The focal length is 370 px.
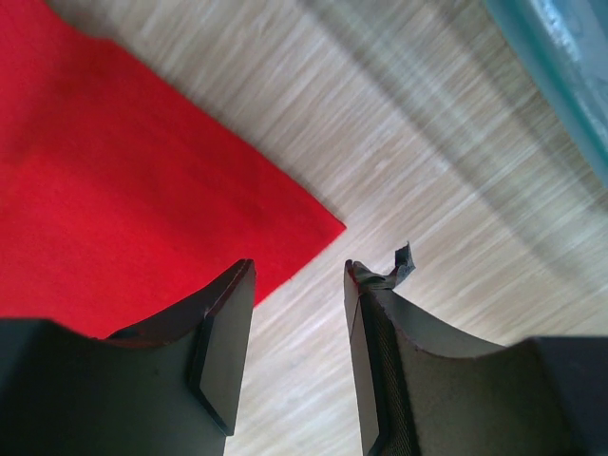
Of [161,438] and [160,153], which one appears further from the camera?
[160,153]

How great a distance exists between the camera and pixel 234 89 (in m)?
0.139

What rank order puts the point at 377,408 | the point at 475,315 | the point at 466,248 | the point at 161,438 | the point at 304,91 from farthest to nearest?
the point at 475,315 > the point at 466,248 > the point at 304,91 > the point at 377,408 > the point at 161,438

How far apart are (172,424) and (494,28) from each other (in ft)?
0.516

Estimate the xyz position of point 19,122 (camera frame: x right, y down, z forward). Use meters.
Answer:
(-0.108, -0.040, 0.139)

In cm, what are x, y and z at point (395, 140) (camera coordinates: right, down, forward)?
(3.7, -3.6, 15.3)

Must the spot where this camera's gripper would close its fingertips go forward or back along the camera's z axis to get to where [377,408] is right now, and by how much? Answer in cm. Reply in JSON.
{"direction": "back", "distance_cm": 6.1}

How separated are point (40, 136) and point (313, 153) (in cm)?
10.7

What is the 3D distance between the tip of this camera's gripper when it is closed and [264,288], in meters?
0.043

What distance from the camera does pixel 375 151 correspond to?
15.5 cm

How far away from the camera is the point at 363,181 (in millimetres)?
162

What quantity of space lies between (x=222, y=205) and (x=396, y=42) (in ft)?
0.309

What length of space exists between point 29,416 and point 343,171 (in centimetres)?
13.7

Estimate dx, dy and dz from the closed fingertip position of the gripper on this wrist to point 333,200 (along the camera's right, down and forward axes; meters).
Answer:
(0.015, -0.030, 0.016)

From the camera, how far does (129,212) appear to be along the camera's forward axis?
0.161m

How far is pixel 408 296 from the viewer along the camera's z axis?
7.77 inches

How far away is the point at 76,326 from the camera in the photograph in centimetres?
19.0

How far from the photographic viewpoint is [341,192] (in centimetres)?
16.4

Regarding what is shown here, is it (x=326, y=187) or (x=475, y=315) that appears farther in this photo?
(x=475, y=315)

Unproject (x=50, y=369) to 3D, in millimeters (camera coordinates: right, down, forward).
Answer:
(-26, 14, 37)

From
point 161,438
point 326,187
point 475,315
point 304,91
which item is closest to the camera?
point 161,438

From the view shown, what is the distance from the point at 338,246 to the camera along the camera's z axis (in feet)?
0.585

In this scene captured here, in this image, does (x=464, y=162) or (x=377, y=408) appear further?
(x=464, y=162)

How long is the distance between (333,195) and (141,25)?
9.6 centimetres

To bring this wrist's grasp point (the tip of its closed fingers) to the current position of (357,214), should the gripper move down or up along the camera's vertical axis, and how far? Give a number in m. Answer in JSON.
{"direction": "up", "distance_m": 0.024}

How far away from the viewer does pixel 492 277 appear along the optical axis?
0.195 m

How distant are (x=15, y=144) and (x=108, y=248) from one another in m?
0.054
